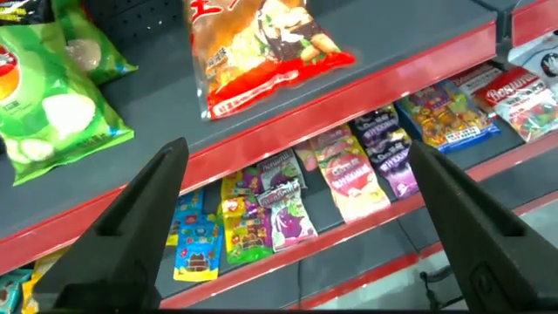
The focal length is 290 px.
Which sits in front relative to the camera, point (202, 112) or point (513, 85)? point (202, 112)
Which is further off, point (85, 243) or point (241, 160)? point (241, 160)
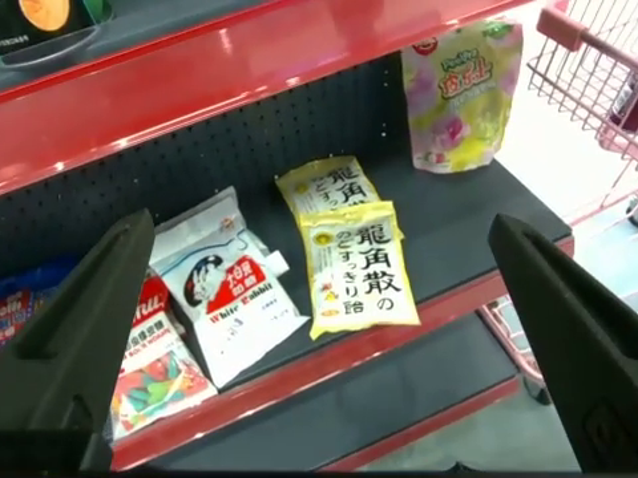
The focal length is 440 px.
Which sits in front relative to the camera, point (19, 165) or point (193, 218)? point (19, 165)
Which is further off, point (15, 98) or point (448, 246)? point (448, 246)
